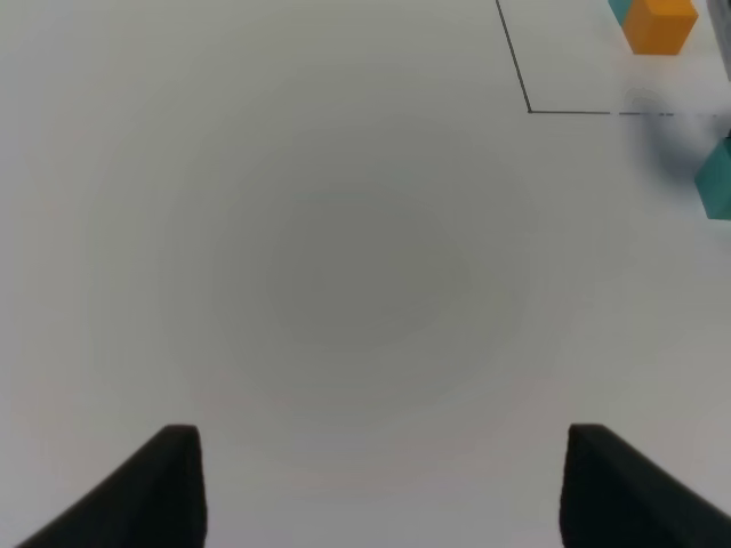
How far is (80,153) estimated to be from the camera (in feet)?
1.334

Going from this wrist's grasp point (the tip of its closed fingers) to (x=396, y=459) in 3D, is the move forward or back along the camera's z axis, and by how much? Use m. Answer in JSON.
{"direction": "forward", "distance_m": 0.187}

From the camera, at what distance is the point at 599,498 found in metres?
0.106

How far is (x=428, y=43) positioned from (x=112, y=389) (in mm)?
319

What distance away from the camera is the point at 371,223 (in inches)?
15.44

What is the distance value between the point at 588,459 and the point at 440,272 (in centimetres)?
26.7

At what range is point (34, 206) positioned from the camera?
38.1 cm

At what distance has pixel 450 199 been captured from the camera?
408 millimetres

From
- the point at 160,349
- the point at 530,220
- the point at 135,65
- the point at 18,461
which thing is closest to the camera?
the point at 18,461

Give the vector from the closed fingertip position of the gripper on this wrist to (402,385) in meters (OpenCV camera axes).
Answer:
(0.011, 0.021, 0.209)

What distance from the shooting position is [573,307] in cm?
36.8

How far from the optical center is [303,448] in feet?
1.019

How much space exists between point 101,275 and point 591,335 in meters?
0.253

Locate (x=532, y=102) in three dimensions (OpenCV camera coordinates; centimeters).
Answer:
(10.7, -11.8, 46.5)

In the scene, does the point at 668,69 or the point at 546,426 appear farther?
the point at 668,69

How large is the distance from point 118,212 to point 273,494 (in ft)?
0.598

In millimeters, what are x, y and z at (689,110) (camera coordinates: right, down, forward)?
(214, -113, 471)

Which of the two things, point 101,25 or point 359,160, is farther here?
point 101,25

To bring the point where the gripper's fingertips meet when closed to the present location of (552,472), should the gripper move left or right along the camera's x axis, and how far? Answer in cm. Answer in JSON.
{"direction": "right", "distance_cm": 7.7}

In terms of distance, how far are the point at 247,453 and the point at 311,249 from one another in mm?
119

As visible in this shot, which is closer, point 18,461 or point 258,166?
point 18,461

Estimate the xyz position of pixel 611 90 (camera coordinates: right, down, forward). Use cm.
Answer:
(16.4, -12.8, 47.7)

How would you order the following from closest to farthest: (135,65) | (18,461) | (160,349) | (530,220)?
(18,461)
(160,349)
(530,220)
(135,65)

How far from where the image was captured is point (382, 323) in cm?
35.3

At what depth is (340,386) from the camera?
0.330m

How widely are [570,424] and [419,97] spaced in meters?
0.238

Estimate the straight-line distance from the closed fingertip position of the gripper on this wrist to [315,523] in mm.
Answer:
185
